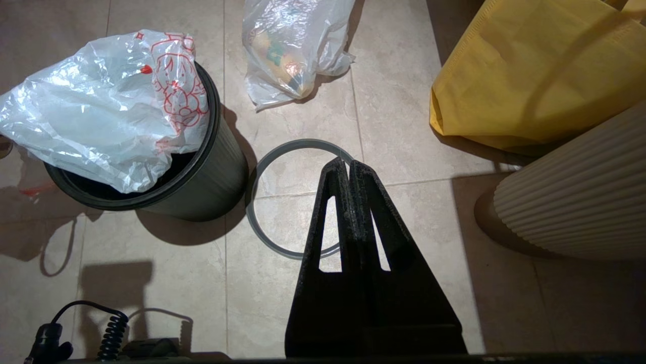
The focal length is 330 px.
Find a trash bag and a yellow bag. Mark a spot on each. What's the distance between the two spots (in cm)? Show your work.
Trash bag: pixel (294, 29), depth ~ 70.0 cm
Yellow bag: pixel (543, 71), depth ~ 46.8 cm
Offset in the image plane ~ 41.7 cm
Depth offset = 70.0 - 46.8 = 23.2 cm
Straight-line distance = sqrt(offset in the image plane**2 + depth offset**2) = sqrt(41.7**2 + 23.2**2) = 47.7 cm
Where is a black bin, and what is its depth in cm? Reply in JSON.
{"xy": [196, 192], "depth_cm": 50.0}
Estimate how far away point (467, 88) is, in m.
0.579
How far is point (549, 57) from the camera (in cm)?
44.8
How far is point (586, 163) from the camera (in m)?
0.376
